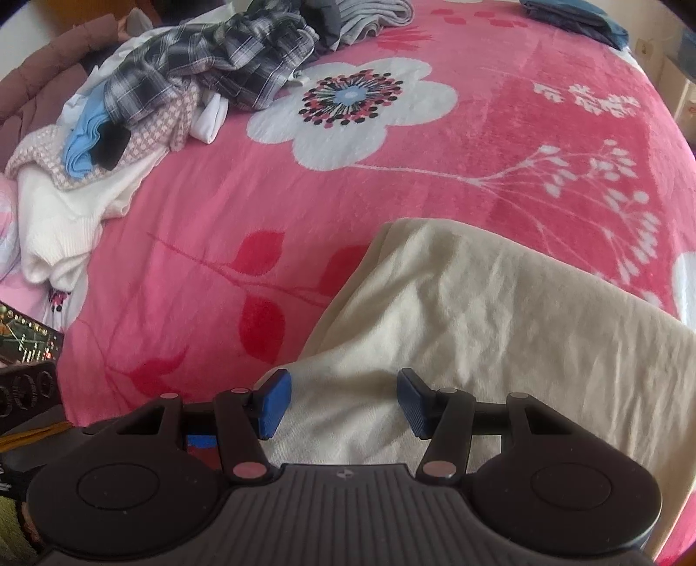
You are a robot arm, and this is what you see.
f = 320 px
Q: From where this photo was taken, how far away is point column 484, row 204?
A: 0.232m
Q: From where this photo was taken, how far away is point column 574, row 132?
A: 0.235m
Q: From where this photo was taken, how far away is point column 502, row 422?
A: 0.081m
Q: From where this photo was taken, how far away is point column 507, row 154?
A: 0.244m
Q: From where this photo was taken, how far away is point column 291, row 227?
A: 0.271m
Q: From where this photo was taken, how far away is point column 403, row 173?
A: 0.264m
